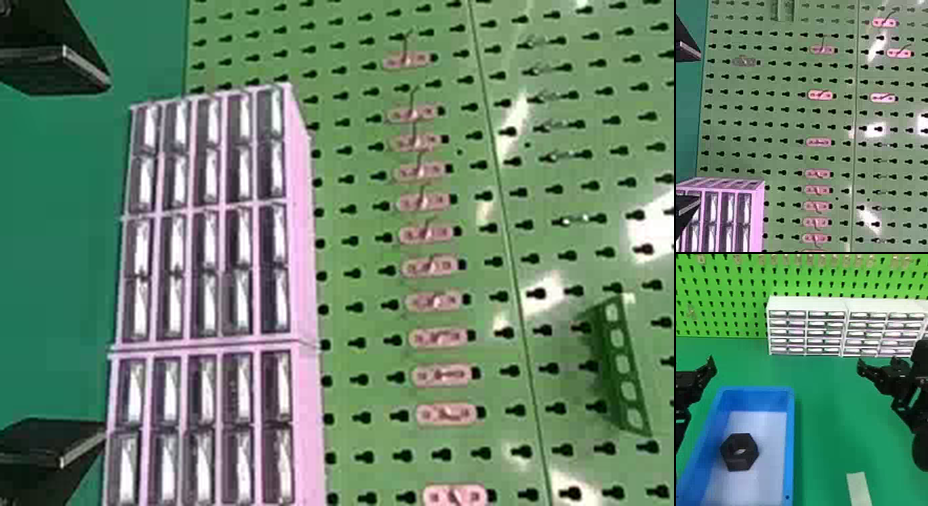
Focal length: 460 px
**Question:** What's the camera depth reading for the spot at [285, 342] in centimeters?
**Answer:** Approx. 48.6 centimeters

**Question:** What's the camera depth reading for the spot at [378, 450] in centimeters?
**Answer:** Approx. 58.7 centimeters

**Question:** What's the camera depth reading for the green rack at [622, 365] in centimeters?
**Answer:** Approx. 55.3 centimeters

